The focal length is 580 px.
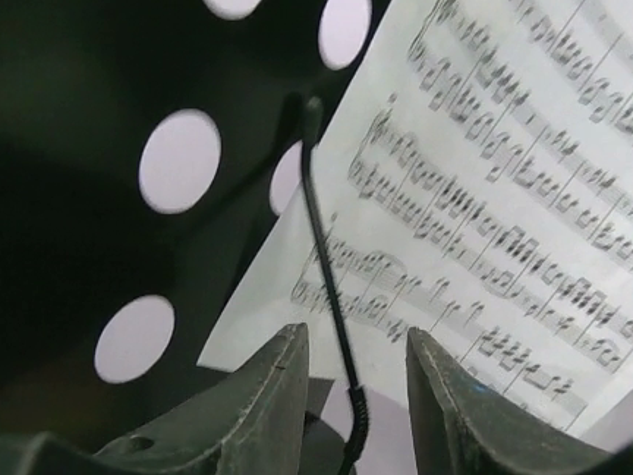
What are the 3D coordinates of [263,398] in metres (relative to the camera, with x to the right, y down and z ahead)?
(-0.009, 0.027, 0.095)

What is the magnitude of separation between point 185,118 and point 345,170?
6.7cm

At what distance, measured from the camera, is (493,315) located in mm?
236

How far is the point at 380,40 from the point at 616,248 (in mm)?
139

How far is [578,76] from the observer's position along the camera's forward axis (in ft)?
0.699

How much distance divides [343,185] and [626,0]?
0.418 feet

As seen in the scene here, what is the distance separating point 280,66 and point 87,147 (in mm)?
52

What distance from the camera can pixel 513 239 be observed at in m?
0.230

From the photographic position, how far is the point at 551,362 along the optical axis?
0.235m

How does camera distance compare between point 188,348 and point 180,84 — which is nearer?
point 180,84

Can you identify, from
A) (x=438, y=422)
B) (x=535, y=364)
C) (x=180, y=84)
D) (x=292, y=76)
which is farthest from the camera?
(x=535, y=364)

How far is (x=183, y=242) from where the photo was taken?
0.136 metres

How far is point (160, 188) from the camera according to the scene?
124 millimetres

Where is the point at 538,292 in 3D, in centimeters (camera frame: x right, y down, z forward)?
(9.3, 2.3, 23.4)

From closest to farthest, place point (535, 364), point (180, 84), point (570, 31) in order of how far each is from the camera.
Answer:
point (180, 84) < point (570, 31) < point (535, 364)

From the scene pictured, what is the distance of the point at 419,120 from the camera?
0.639ft

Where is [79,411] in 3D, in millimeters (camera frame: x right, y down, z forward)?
(-53, 39, 130)

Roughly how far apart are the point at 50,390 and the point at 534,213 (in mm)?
184

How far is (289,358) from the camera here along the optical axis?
119 mm

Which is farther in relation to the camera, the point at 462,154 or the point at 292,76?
the point at 462,154

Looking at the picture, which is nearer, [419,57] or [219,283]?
[219,283]

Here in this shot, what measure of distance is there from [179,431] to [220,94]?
0.074 metres

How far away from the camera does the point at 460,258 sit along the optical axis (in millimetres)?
228
